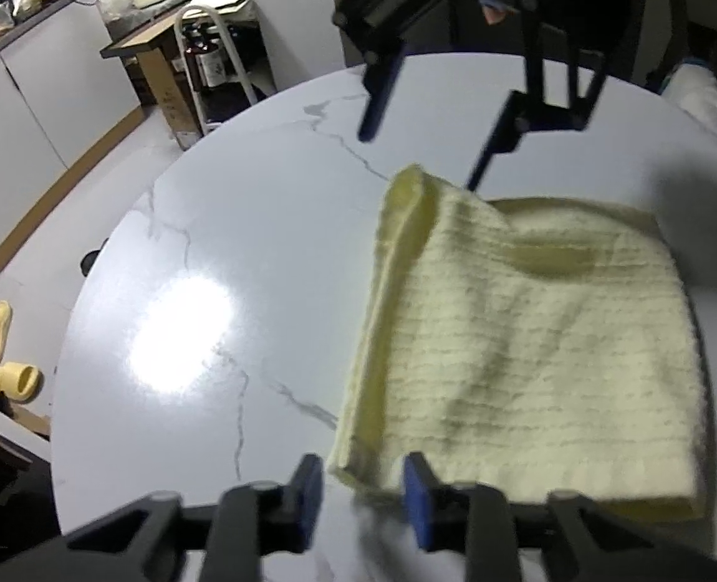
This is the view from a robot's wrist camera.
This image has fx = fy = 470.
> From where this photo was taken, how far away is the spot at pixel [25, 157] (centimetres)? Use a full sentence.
In camera coordinates, the spot at pixel [25, 157] has a depth of 142.2 cm.
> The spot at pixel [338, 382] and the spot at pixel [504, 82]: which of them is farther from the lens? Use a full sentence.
For the spot at pixel [338, 382] versus the spot at pixel [504, 82], the deeper object is the spot at pixel [504, 82].
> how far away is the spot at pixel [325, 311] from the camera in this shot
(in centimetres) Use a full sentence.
In camera coordinates, the spot at pixel [325, 311] has a depth of 23.0 cm.
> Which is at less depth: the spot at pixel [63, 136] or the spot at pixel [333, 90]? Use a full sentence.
Of the spot at pixel [63, 136] and the spot at pixel [333, 90], the shallower in depth is the spot at pixel [333, 90].
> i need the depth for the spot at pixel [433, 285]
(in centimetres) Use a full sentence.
The camera's distance to the spot at pixel [433, 285] comes out to 21.3 cm.
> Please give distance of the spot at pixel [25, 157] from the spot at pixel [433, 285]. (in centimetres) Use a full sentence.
The spot at pixel [433, 285] lies at a distance from the spot at pixel [25, 157] of about 188.3 cm.
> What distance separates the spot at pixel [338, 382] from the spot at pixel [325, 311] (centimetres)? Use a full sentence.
The distance separating the spot at pixel [338, 382] and the spot at pixel [325, 311] is roughly 4.0 cm.
